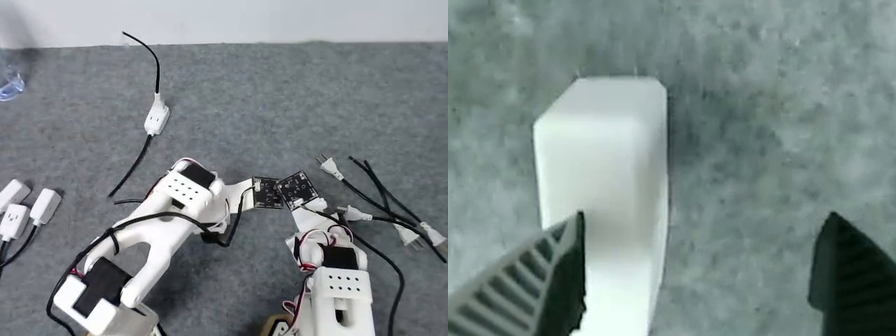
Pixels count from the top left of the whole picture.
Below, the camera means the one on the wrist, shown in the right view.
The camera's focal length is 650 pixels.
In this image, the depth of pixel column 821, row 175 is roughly 13.9 cm.
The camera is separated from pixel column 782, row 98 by 13.2 cm.
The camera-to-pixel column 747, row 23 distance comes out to 12.6 cm.
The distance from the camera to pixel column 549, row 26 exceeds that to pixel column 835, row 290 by 2.5 cm.
